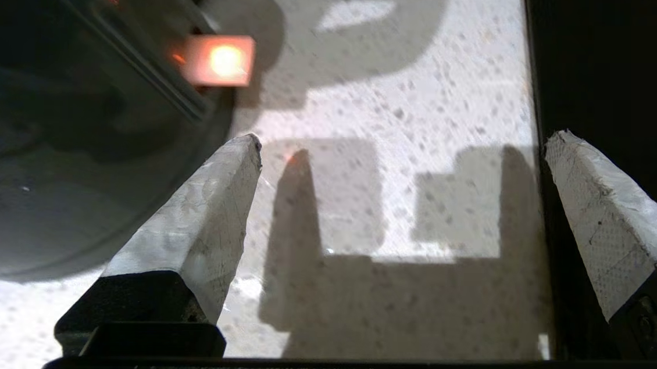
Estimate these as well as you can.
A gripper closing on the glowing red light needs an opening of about 2 centimetres.
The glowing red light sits 12 centimetres from the camera.
